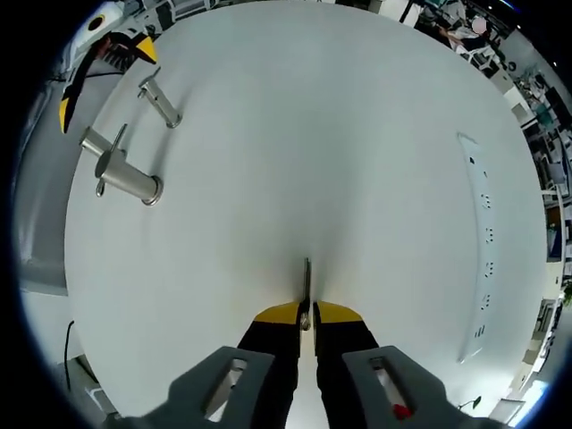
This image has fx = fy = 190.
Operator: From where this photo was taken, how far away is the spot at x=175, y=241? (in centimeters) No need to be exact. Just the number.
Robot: 12
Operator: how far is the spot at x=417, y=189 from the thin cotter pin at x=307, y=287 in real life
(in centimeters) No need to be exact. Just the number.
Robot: 12
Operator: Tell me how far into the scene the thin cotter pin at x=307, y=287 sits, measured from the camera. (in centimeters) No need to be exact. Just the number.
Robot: 12
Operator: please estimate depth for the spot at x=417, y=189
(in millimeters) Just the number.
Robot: 139
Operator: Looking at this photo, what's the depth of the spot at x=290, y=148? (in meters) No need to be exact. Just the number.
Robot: 0.14
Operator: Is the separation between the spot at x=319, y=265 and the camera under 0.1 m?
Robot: nope
